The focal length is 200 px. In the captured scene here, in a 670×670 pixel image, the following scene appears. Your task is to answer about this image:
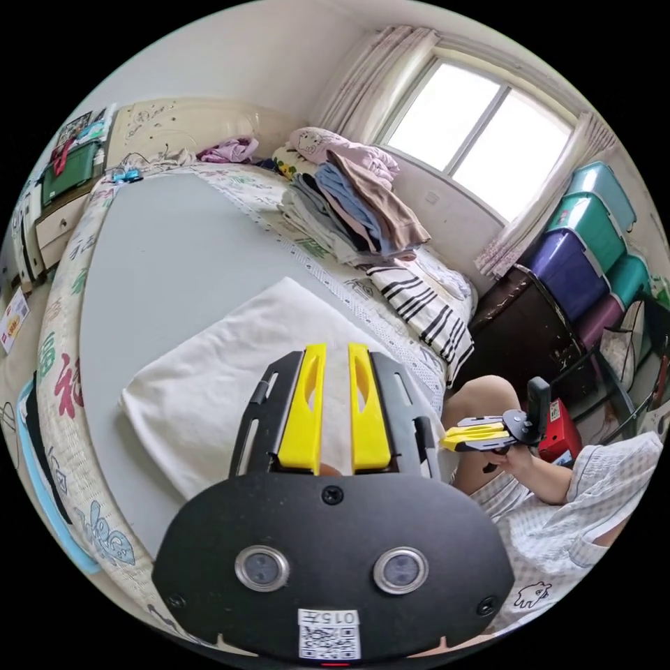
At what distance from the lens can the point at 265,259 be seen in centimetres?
44.2

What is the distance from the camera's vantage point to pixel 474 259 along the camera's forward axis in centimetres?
144.1

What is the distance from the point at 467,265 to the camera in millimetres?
1502

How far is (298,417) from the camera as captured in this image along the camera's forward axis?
7.6 centimetres

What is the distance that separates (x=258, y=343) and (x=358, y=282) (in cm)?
42.3

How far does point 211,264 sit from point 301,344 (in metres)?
0.308

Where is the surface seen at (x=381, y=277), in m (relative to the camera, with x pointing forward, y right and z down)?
(0.580, 0.138, -0.198)

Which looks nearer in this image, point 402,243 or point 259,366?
point 259,366

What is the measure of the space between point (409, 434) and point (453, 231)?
80.89 inches

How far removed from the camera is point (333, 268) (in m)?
0.579

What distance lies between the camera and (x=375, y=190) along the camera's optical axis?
1.914ft

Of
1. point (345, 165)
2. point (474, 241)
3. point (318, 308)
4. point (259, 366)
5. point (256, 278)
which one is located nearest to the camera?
point (259, 366)

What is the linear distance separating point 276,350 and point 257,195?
98.7cm

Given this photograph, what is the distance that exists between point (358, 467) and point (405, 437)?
0.070 ft

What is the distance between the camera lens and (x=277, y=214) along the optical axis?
2.265 feet

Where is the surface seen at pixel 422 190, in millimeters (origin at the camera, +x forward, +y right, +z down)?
(1441, 822, -1448)

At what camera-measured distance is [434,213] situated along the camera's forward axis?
4.915 feet

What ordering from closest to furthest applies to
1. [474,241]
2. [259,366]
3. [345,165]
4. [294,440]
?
[294,440] → [259,366] → [345,165] → [474,241]

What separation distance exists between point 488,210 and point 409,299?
164.1cm

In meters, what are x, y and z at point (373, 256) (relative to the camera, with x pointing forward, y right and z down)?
(0.647, 0.130, -0.298)

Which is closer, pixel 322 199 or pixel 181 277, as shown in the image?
pixel 181 277

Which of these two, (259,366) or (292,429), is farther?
(259,366)

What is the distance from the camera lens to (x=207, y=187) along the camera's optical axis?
0.681 metres
